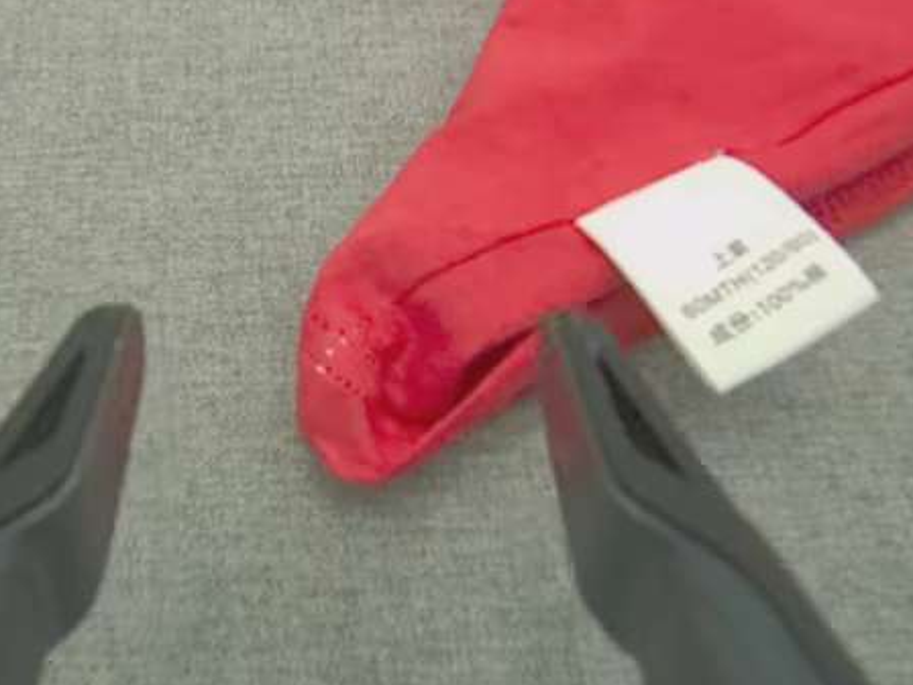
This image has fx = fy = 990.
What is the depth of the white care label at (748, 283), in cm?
14.4
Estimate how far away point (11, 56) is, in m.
0.193
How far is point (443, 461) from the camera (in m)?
0.147
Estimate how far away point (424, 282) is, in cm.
14.2
